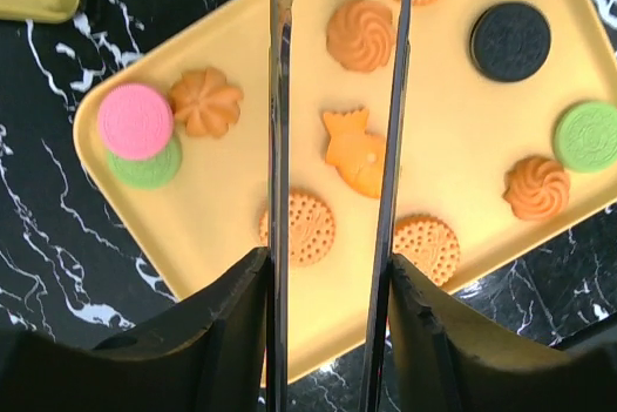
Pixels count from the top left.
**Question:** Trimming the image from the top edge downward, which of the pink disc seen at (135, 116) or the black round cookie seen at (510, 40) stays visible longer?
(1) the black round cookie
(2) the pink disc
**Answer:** 2

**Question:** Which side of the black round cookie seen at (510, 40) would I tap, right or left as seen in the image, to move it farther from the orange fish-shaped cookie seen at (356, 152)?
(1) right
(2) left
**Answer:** 2

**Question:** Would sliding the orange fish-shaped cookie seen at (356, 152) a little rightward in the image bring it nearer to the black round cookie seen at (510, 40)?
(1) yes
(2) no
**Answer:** 1

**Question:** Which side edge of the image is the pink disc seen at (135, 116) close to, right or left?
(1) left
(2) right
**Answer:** 1

